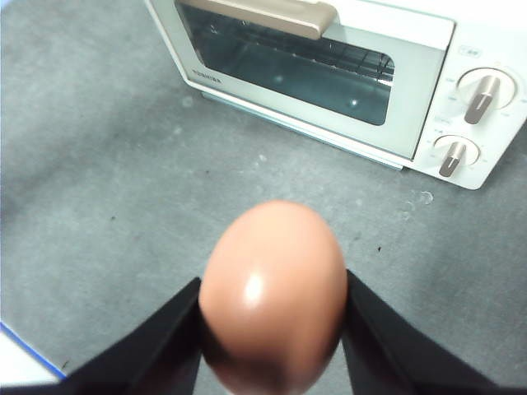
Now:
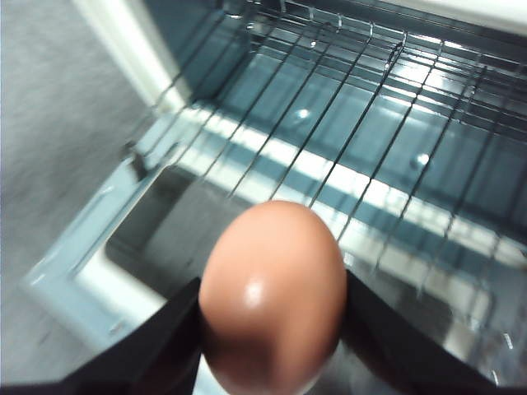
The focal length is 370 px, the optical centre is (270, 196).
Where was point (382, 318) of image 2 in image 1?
on the gripper
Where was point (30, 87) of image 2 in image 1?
[91, 66]
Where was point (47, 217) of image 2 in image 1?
[112, 148]
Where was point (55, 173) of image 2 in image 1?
[116, 121]
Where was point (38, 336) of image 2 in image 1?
[111, 217]
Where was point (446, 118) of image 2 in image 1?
[375, 79]
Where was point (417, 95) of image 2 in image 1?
[358, 66]
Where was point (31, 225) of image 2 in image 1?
[101, 153]
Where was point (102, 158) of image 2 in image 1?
[149, 111]
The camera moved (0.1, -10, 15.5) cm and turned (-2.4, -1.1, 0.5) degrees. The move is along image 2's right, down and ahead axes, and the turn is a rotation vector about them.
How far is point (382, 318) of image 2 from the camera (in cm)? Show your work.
In image 1: it moves with the camera, so can't triangulate
Depth by eye ≈ 8.9 cm
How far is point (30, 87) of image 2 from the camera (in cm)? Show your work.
In image 1: (91, 66)
Lens distortion: small
With the camera's turn undone = (91, 66) rotated by (2.4, 1.1, -0.5) degrees = (96, 51)
Disparity in x = 96 - 30 = 66 px
Pixels from centre = 96 - 270 = -174 px
Depth = (focal length * move right - pixels from centre * move ahead) / disparity = (370 * 0.1 - (-174) * 15.5) / 66 = (37 - (-2697)) / 66 = 2734 / 66 = 41.4 cm
